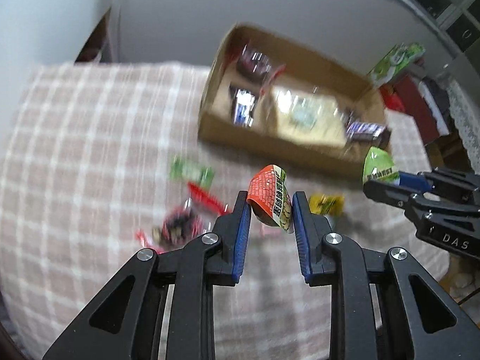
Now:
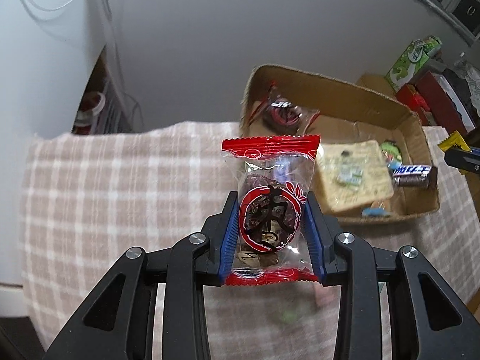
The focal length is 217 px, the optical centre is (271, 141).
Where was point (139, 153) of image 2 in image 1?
[130, 79]
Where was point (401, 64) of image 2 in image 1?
[382, 65]
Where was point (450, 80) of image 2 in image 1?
[430, 87]
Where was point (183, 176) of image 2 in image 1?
[162, 101]
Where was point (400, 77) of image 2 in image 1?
[380, 77]
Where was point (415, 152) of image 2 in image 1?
[373, 118]
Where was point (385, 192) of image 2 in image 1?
[336, 139]
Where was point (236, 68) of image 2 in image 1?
hidden
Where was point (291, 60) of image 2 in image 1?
hidden
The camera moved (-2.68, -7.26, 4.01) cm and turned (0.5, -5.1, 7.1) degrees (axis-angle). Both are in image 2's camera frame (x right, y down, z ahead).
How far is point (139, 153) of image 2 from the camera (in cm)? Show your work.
Match in image 1: (130, 79)
Lens distortion: too large to triangulate
Depth by eye ≈ 21.5 cm
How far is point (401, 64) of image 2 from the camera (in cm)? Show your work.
Match in image 1: (382, 65)
Lens distortion: too large to triangulate
Depth by eye ≈ 78.8 cm
